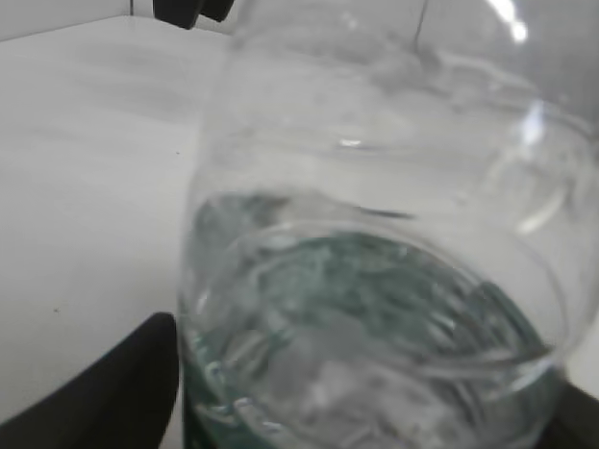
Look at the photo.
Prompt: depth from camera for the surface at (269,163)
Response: approx. 34.1 cm

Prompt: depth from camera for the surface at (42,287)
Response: approx. 20.2 cm

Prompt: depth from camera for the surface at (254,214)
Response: approx. 27.7 cm

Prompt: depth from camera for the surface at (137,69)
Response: approx. 48.7 cm

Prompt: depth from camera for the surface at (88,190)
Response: approx. 27.5 cm

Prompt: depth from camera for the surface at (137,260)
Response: approx. 22.9 cm

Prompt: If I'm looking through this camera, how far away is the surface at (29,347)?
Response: approx. 17.6 cm

